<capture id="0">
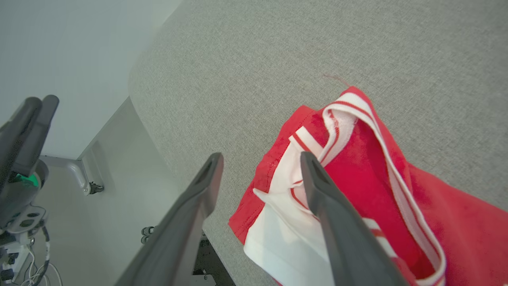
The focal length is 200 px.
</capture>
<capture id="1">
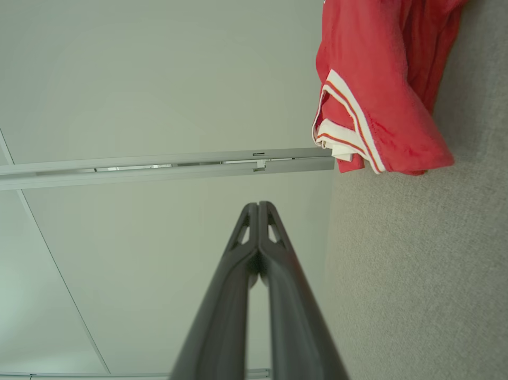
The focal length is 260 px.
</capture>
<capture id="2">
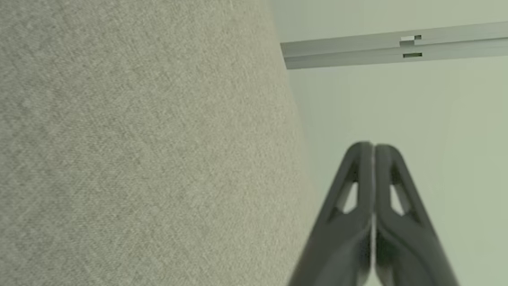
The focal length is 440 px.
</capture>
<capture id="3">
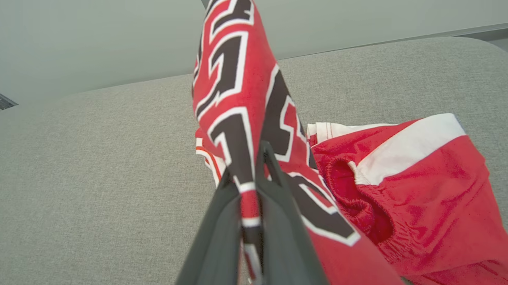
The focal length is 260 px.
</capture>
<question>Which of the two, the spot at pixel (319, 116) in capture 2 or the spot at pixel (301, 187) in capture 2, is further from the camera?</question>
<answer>the spot at pixel (319, 116) in capture 2</answer>
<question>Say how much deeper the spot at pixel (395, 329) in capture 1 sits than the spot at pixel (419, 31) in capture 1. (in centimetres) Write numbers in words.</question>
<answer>seven centimetres</answer>
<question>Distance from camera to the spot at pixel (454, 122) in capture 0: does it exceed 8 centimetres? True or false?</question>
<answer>true</answer>
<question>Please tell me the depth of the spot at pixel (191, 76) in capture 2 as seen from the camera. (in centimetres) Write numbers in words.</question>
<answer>twenty-six centimetres</answer>
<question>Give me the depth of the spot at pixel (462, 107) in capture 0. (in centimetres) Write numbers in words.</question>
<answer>fifteen centimetres</answer>
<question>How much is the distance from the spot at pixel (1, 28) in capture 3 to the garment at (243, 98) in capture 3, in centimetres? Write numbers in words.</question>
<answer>ninety-four centimetres</answer>
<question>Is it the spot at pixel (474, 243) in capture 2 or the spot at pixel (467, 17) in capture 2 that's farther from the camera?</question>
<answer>the spot at pixel (474, 243) in capture 2</answer>
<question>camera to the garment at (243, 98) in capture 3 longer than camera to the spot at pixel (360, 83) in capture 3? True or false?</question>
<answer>false</answer>
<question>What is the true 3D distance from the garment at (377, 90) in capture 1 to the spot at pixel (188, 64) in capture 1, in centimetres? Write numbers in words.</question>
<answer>thirty-six centimetres</answer>
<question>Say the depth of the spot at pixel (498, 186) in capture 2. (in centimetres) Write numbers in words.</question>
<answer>eighty-eight centimetres</answer>
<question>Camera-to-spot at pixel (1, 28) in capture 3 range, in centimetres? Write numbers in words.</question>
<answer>sixty-three centimetres</answer>
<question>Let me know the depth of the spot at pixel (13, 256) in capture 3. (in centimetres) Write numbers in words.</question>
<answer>thirty-three centimetres</answer>
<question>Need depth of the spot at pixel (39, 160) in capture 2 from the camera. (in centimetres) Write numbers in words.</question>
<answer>seventeen centimetres</answer>
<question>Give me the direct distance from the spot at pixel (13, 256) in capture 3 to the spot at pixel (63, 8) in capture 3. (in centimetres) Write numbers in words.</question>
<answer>fifty-eight centimetres</answer>
